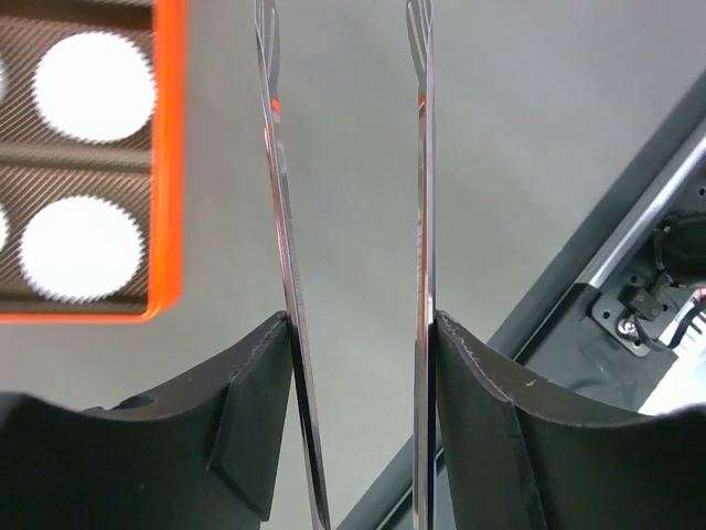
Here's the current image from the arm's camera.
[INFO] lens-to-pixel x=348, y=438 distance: 36.3 cm.
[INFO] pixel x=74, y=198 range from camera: 29.3 cm.
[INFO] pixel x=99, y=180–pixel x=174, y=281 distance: 8.8 cm.
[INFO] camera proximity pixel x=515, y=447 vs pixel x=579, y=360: Pixel x=515, y=447.
